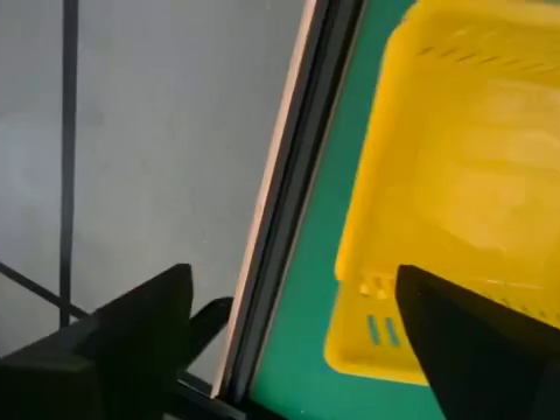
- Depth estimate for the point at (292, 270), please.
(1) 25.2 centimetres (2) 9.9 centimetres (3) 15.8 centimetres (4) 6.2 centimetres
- (1) 25.2 centimetres
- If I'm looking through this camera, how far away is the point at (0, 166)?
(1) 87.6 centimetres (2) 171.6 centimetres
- (2) 171.6 centimetres
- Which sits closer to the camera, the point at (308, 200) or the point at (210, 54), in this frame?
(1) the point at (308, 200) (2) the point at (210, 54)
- (1) the point at (308, 200)
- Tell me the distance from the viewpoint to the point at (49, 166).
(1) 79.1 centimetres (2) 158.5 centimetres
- (2) 158.5 centimetres
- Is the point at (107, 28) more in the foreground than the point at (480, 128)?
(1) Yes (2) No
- (2) No
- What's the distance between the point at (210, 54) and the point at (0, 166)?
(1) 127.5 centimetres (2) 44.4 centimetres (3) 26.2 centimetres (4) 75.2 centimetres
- (1) 127.5 centimetres
